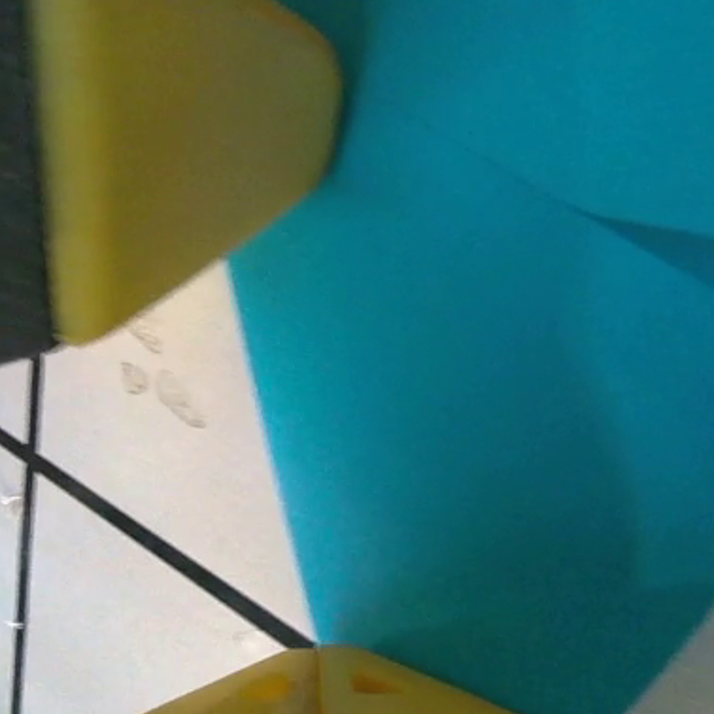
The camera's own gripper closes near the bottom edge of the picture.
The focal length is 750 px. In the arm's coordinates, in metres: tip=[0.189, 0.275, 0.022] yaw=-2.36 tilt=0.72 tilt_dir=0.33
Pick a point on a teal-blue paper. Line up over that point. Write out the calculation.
Teal-blue paper: pixel (539, 439)
Spot straight below the gripper: (363, 657)
Error right in the picture ≈ 0.023 m
Error up in the picture ≈ 0.033 m
Picture right, in the arm's axes = (cos(yaw), sin(yaw)) = (cos(-2.36), sin(-2.36)) = (-0.710, -0.704)
Picture up, in the arm's axes = (-sin(yaw), cos(yaw)) = (0.704, -0.710)
Move = error right × picture right + error up × picture up = 0.023 × (-0.710, -0.704) + 0.033 × (0.704, -0.710) = (0.007, -0.040) m
Goal = tip + move = (0.189, 0.275) + (0.007, -0.040) = (0.196, 0.235) m
Distance to move = √(0.007² + (-0.040)²) = 0.041 m
Lined up to begin with (within 0.02 m)? 0.041 ≥ 0.02, so no
